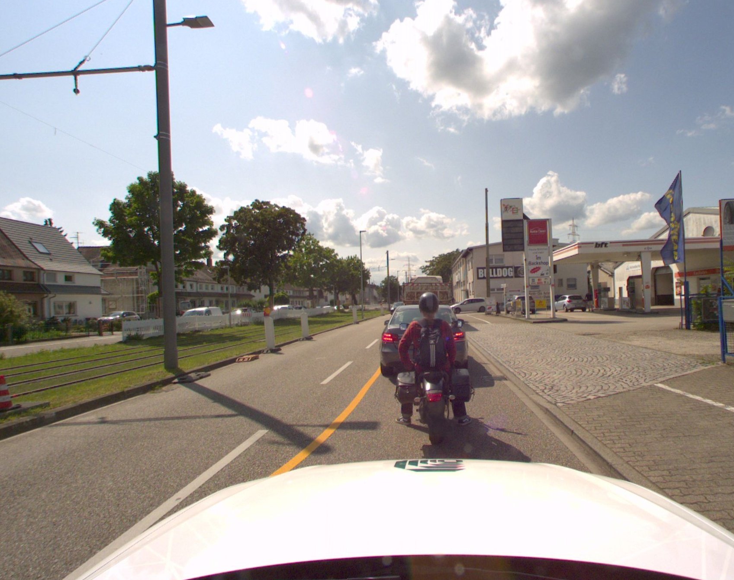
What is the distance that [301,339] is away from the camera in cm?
1904

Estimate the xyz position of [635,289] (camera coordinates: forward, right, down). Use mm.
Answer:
(27316, 19021, -57)

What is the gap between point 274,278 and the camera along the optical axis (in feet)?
158

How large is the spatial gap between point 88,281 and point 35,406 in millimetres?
44476

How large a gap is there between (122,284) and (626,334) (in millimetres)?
53494

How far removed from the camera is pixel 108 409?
7524 millimetres

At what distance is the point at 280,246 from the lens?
42.9m

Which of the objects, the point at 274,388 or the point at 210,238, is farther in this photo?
the point at 210,238

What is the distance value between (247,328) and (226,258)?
509 inches

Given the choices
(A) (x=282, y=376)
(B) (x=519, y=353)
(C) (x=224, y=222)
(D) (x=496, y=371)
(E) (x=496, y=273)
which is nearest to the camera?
(D) (x=496, y=371)

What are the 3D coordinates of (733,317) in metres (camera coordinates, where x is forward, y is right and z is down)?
(6.90, 6.79, 0.49)

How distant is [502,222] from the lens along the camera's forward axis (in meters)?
24.9

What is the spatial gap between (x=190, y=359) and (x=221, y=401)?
24.1 ft

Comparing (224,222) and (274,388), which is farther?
(224,222)

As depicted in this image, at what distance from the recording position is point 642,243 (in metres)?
26.0

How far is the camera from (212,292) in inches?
2756

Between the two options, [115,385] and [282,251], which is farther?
[282,251]

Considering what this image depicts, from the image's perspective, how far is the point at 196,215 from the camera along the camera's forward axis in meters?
26.7

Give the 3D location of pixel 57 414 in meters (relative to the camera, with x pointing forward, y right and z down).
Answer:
(7.04, -4.62, 1.88)

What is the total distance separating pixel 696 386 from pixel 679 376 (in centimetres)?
71

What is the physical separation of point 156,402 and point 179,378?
7.28ft

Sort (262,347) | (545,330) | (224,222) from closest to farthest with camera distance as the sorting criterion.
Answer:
(262,347)
(545,330)
(224,222)

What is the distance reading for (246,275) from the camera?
40.3 meters
